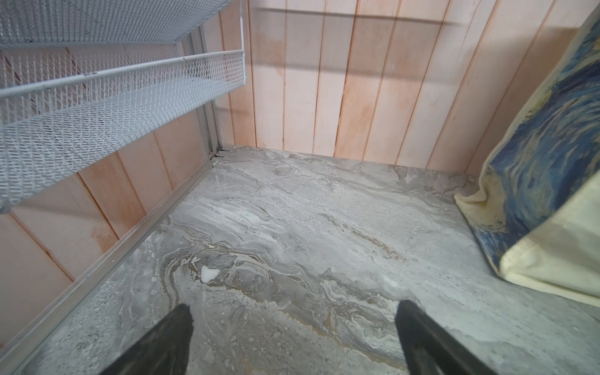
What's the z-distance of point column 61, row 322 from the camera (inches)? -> ~8 inches
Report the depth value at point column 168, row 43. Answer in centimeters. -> ~32 centimeters
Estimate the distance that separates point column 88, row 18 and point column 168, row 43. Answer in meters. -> ~0.13 meters
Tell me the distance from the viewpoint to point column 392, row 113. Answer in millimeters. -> ~414 millimeters
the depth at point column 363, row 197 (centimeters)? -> ~34 centimeters
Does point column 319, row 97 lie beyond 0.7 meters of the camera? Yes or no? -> no
